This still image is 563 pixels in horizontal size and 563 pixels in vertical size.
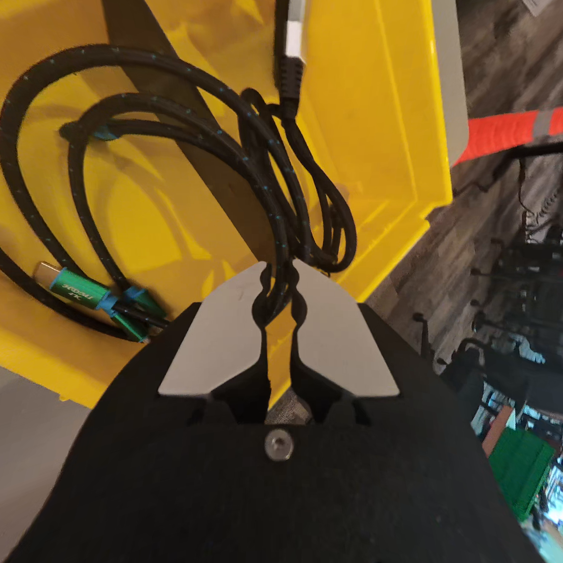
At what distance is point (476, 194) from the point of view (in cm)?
186.8

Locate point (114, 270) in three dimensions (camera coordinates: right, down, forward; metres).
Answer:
(-0.114, -0.007, 0.162)

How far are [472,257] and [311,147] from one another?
8.276 ft

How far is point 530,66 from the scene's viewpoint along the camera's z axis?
1.85 m

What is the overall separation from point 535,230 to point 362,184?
394.9cm

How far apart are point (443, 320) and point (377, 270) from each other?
7.754 feet

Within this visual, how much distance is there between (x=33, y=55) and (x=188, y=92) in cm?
8.5

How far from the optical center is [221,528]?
39mm

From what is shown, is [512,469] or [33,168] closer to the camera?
[33,168]

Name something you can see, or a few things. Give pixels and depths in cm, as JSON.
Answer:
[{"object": "black ribbed plug", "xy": [291, 79], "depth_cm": 14.1}, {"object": "red strap", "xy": [511, 134], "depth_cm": 116.3}, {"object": "yellow bin", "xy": [381, 122], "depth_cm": 19.1}]

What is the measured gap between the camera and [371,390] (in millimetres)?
64

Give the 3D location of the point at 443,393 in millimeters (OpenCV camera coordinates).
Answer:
(43, 30, 63)

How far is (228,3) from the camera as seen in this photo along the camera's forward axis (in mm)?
167

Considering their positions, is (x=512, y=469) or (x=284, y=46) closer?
(x=284, y=46)

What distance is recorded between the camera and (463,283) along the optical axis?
83.95 inches

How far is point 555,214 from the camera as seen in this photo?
10.492ft

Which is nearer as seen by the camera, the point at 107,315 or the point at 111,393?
the point at 111,393

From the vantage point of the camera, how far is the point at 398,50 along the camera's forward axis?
0.15 meters
